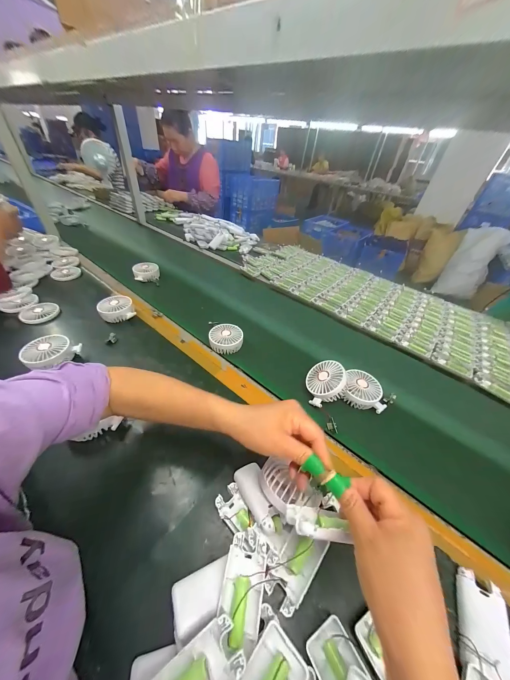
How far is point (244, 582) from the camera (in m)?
0.235
